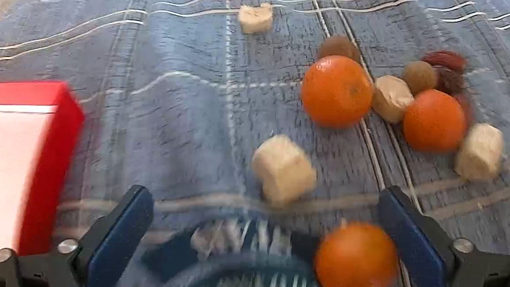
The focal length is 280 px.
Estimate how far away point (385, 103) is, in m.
0.127
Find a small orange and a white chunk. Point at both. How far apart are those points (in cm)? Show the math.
Small orange: at (435, 125), depth ≈ 10.4 cm
White chunk: at (284, 169), depth ≈ 9.8 cm
Gap across the image ≈ 7.0 cm
Depth gap = 10.4 - 9.8 = 0.6 cm
Straight-line distance = sqrt(gap across the image^2 + depth gap^2) = sqrt(7.0^2 + 0.6^2) = 7.0 cm
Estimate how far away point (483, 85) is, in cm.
13.7
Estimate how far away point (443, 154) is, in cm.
12.2
